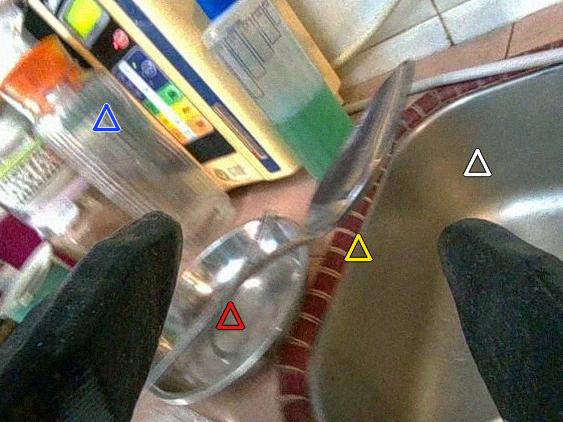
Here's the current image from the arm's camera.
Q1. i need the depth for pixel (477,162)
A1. approx. 37.5 centimeters

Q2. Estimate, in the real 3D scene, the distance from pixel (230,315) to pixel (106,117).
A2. approx. 21.9 centimeters

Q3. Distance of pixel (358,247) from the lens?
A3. approx. 31.8 centimeters

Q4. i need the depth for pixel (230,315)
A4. approx. 32.9 centimeters

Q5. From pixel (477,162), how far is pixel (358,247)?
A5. approx. 15.3 centimeters

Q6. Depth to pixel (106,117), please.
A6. approx. 37.5 centimeters

